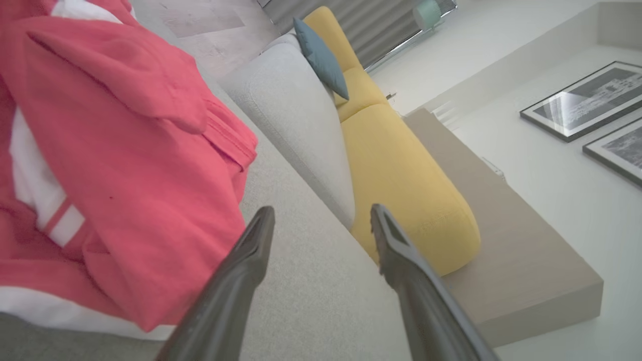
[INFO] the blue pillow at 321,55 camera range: 62.8in
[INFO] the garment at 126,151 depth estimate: 4.4in
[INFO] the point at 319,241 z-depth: 15.4in
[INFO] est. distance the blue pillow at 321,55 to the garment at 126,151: 67.9in
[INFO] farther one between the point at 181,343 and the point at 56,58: The point at 56,58
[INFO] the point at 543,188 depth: 45.6in
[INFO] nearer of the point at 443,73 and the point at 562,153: The point at 562,153
